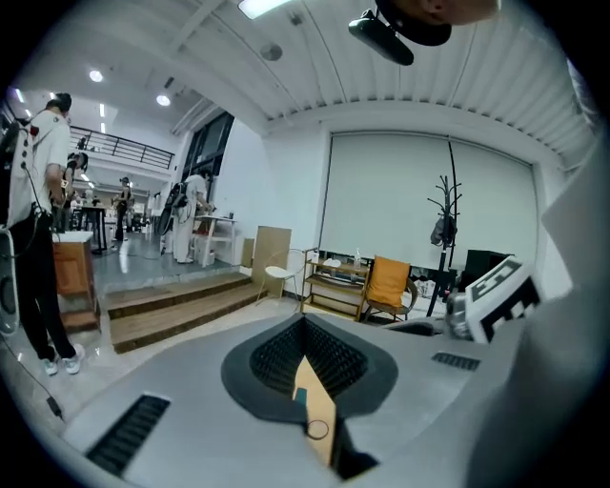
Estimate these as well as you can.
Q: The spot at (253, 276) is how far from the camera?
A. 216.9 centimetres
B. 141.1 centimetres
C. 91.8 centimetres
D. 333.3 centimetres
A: A.
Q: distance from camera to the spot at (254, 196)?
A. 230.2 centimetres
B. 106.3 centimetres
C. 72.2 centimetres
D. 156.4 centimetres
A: A.
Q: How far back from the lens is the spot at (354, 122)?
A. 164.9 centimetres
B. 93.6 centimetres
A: A.
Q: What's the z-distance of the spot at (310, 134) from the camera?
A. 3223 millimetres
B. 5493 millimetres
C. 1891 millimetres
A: C.
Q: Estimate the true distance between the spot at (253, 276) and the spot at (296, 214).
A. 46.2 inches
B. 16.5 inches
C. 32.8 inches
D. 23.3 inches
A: A.
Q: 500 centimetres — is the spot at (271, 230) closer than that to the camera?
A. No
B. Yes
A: B.
